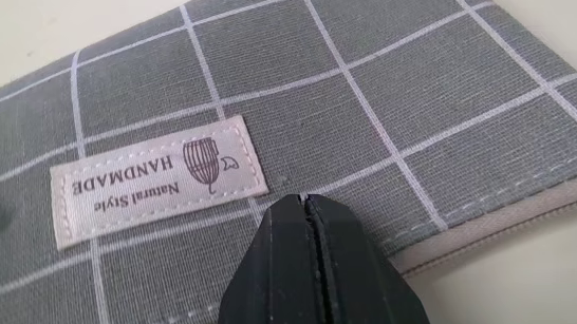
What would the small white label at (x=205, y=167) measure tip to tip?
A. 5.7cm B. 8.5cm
A
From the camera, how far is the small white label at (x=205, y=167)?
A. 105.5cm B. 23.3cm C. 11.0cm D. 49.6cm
C
